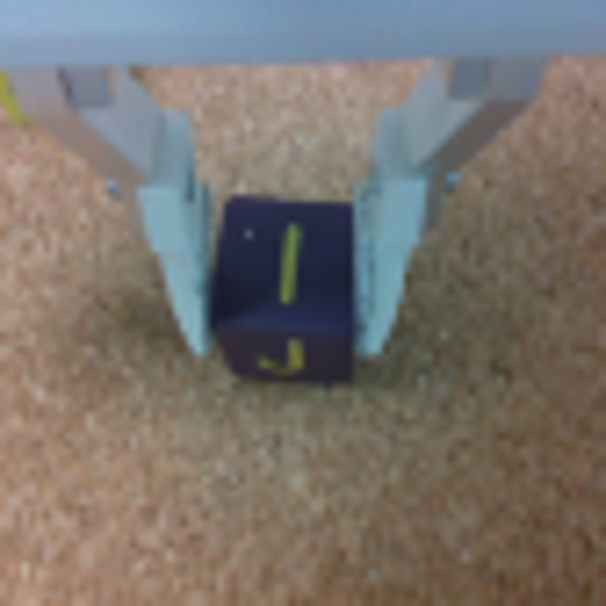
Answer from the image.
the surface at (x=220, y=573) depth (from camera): 189 millimetres
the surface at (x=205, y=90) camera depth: 257 millimetres
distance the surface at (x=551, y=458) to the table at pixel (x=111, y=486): 114 millimetres
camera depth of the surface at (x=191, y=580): 189 millimetres
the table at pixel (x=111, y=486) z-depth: 199 millimetres
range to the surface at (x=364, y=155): 242 millimetres
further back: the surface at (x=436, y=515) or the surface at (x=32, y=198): the surface at (x=32, y=198)
